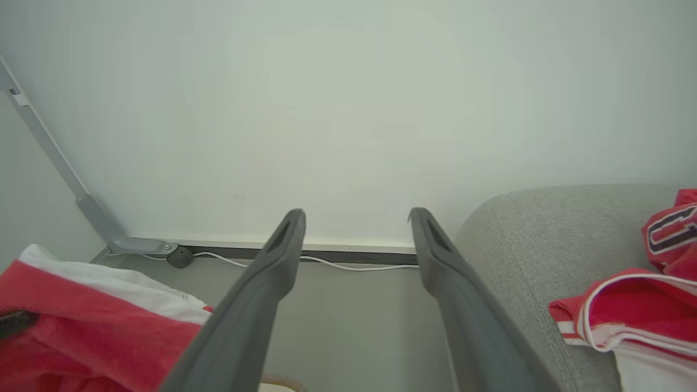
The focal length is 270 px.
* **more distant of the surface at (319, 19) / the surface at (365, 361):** The surface at (365, 361).
